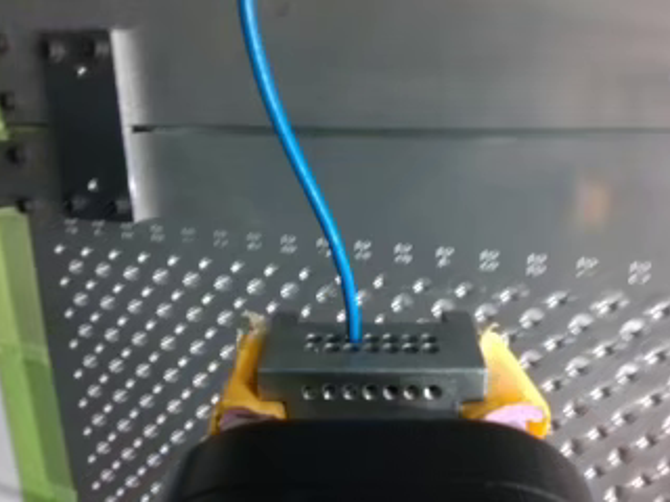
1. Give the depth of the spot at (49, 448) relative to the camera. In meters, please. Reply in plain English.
I'd say 0.427 meters.
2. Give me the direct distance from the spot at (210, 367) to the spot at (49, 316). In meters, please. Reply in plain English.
Around 0.116 meters.
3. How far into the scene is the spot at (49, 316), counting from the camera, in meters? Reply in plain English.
It's 0.396 meters away.
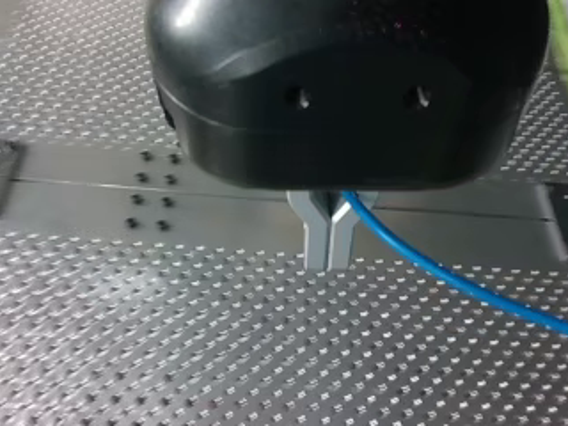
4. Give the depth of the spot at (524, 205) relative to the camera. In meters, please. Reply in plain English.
I'd say 0.600 meters.
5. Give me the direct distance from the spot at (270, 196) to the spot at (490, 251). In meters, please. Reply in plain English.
Around 0.237 meters.
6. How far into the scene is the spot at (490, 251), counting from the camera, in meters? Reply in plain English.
It's 0.559 meters away.
